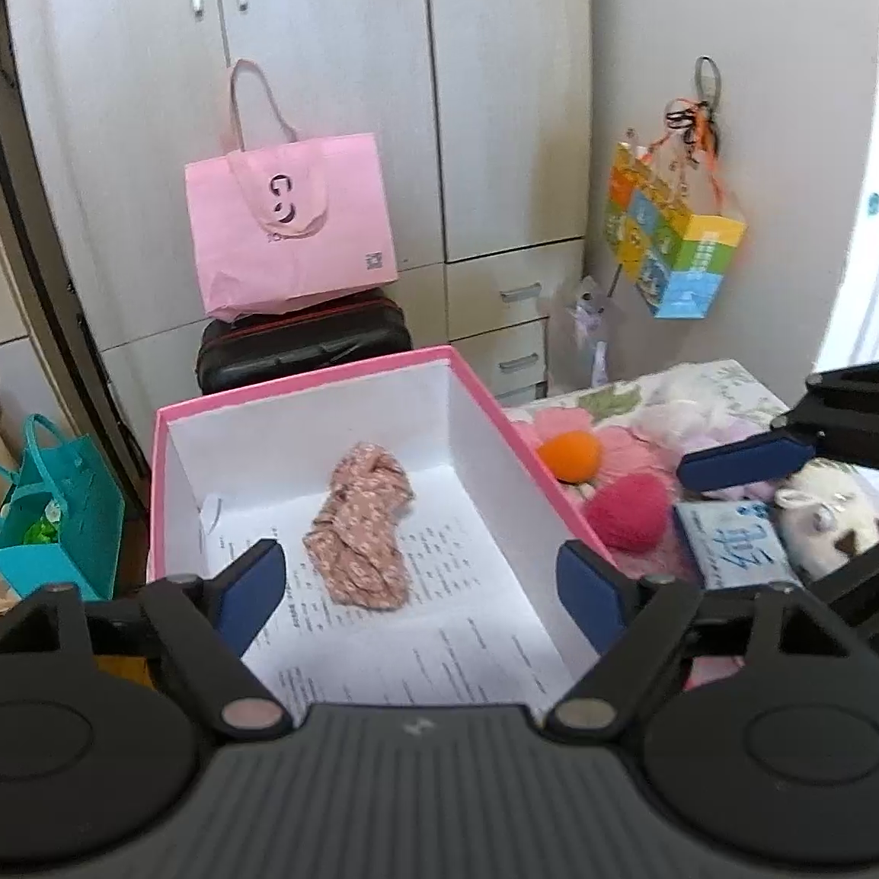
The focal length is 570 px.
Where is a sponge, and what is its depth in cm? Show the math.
Pixel: (570, 453)
Endpoints: (561, 434), (585, 482)
Size in pixels = sqrt((585 - 561)^2 + (482 - 434)^2) = 54 px
Physical size ≈ 4.1 cm
Distance = focal length * physical size / size in pixels = 570 * 4.1 / 54 = 43.3 cm
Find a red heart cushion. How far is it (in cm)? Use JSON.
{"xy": [630, 512], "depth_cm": 36.0}
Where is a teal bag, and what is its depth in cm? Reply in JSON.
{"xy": [71, 474], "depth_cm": 89.4}
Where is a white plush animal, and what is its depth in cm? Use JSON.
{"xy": [829, 519], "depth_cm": 30.0}
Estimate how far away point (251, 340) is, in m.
0.884
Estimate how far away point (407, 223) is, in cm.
103.1
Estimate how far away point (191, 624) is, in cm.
8.1
